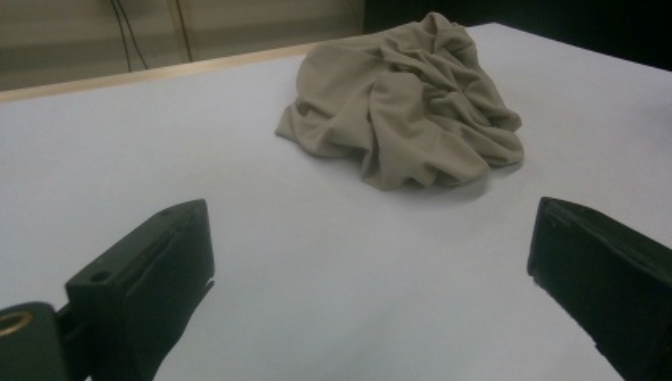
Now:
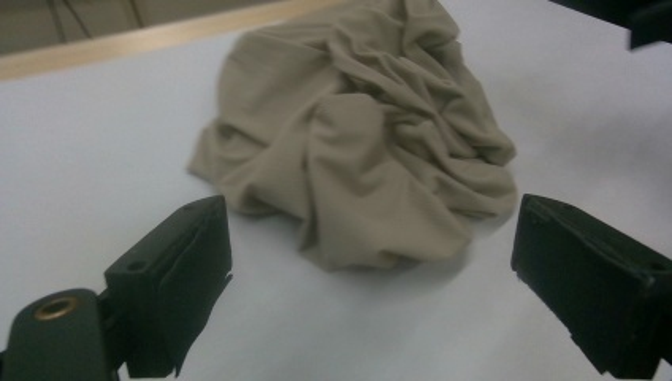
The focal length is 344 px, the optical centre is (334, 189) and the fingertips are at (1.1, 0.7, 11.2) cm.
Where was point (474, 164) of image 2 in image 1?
[490, 127]
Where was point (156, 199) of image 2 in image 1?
[255, 149]
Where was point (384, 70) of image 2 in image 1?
[422, 60]
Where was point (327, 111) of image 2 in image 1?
[383, 83]
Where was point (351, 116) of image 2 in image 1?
[401, 85]
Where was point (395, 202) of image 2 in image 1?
[432, 144]
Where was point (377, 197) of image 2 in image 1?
[419, 139]
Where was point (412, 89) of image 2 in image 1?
[442, 74]
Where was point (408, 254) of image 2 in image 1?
[444, 170]
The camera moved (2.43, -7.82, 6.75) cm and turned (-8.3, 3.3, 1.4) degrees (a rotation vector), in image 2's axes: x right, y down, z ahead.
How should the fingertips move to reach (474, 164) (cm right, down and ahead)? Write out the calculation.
In image 1: (490, 127)
Lens distortion: small
Without the rotation = (490, 127) rotated by (8.3, -3.3, -1.4) degrees = (470, 72)
Shift in y = 72 - 164 = -92 px
Pixels from centre = 72 - 189 = -117 px
Depth = (focal length * move down - pixels from centre * move ahead) / shift = (344 * (-7.82) - (-117) * 6.75) / (-92) = (-2690.08 - (-789.75)) / (-92) = -1900.33 / (-92) = 20.7 cm
Right of the camera = (x - centre x) * depth / focal length = (474 - 334) * 20.7 / 344 = 8.4 cm
Down from the camera = (y - centre y) * depth / focal length = (164 - 189) * 20.7 / 344 = -1.5 cm
From the fingertips = (right, down, depth) - fingertips = (8.4, -1.5, 20.7) - (1.1, 0.7, 11.2) = (7.3, -2.2, 9.5) cm
Is that point where the fingertips would close? no
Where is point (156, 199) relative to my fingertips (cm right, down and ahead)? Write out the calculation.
In image 1: (255, 149)
Lens distortion: small
Without the rotation = (255, 149) rotated by (8.3, -3.3, -1.4) degrees = (230, 99)
Shift in y = 99 - 199 = -100 px
Pixels from centre = 99 - 189 = -90 px
Depth = (focal length * move down - pixels from centre * move ahead) / shift = (344 * (-7.82) - (-90) * 6.75) / (-100) = (-2690.08 - (-607.5)) / (-100) = -2082.58 / (-100) = 20.8 cm
Right of the camera = (x - centre x) * depth / focal length = (156 - 334) * 20.8 / 344 = -10.8 cm
Down from the camera = (y - centre y) * depth / focal length = (199 - 189) * 20.8 / 344 = 0.6 cm
From the fingertips = (right, down, depth) - fingertips = (-10.8, 0.6, 20.8) - (1.1, 0.7, 11.2) = (-11.9, -0.1, 9.6) cm
Is that point where the fingertips would close? no
